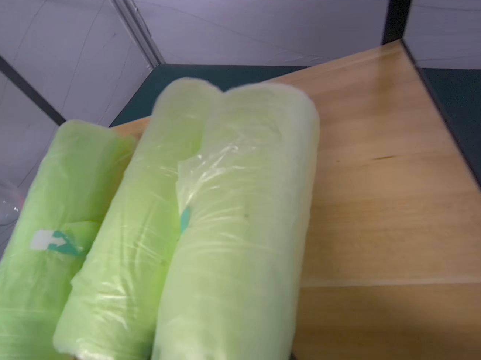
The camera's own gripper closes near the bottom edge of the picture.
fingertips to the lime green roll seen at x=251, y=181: 1 inch to the right, 2 inches up and 1 inch forward
